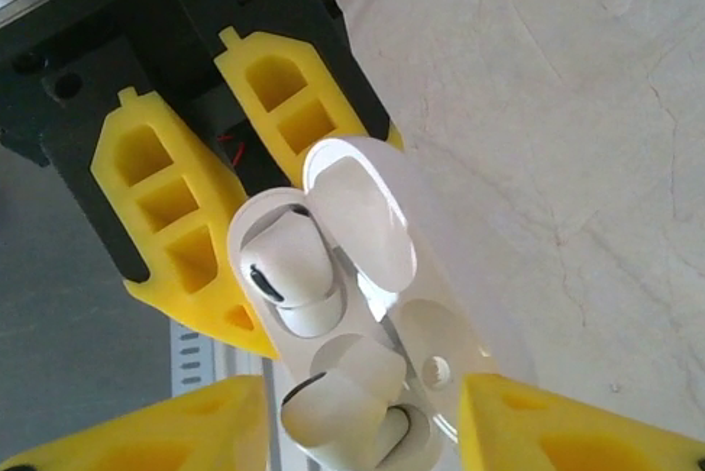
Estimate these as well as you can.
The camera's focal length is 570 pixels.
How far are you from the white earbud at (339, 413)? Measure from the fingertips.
0.5cm

